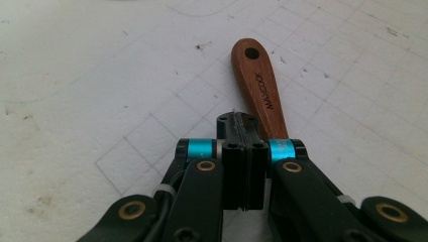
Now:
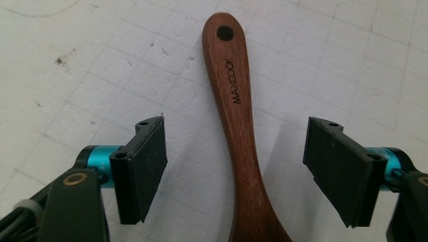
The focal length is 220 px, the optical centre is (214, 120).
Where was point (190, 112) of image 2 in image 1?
[298, 110]
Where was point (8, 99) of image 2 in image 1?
[156, 64]
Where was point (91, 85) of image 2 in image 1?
[219, 69]
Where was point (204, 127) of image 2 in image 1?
[309, 125]
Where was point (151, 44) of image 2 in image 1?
[272, 52]
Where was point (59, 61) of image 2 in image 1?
[197, 47]
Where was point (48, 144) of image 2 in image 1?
[178, 103]
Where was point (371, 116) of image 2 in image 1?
out of view
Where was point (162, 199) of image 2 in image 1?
hidden
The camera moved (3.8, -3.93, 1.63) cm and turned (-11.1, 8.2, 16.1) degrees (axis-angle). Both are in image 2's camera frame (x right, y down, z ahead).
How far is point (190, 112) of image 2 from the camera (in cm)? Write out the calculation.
Match in image 1: (298, 110)
Lens distortion: small
With the camera's turn undone = (298, 110) rotated by (11.1, -8.2, -16.1) degrees = (254, 49)
Shift in x = 254 − 190 = 64 px
Pixels from centre = 254 − 214 = 40 px
Depth = (focal length × move right − pixels from centre × move ahead) / shift = (220 × 3.8 − 40 × 1.63) / 64 = (836 − 65.2) / 64 = 770.8 / 64 = 12.0 cm
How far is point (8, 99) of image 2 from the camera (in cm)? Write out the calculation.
Match in image 1: (156, 64)
Lens distortion: small
With the camera's turn undone = (156, 64) rotated by (11.1, -8.2, -16.1) degrees = (94, 37)
Shift in x = 94 − 8 = 86 px
Pixels from centre = 94 − 214 = -120 px
Depth = (focal length × move right − pixels from centre × move ahead) / shift = (220 × 3.8 − (-120) × 1.63) / 86 = (836 − (-195.6)) / 86 = 1031.6 / 86 = 12.0 cm
